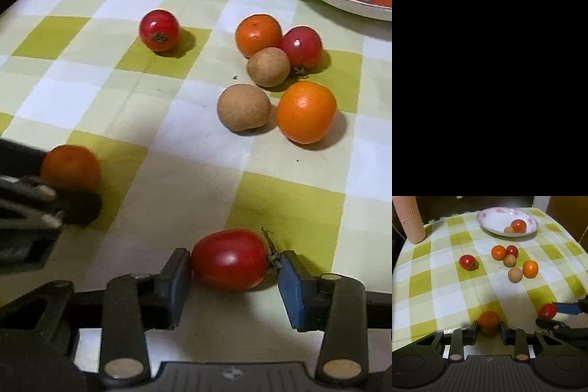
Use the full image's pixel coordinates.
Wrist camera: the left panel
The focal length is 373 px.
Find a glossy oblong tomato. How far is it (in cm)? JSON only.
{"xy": [231, 259], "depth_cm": 13.3}
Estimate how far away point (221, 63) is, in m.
0.241
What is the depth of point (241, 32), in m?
0.231
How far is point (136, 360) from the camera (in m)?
0.060
